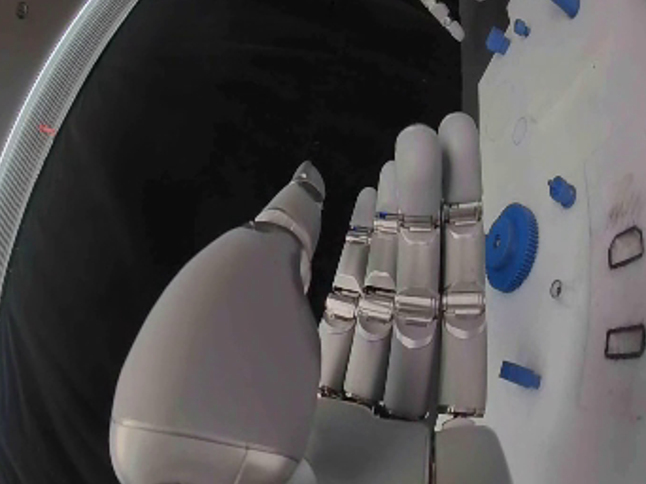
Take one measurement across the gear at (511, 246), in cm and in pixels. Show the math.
Physical span ≈ 5.9 cm
Edge pixels: (511, 203), (511, 292)
Apparent span = 292 - 203 = 89 px
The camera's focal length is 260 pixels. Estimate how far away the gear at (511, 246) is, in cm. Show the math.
Distance from the camera = focal length · physical span / apparent span = 260 · 5.9 / 89 = 17.2 cm
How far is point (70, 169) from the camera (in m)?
0.778
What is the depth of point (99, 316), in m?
0.631
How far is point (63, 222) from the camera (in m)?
0.727
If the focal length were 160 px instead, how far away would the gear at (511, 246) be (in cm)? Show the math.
Distance from the camera = focal length · physical span / apparent span = 160 · 5.9 / 89 = 10.6 cm
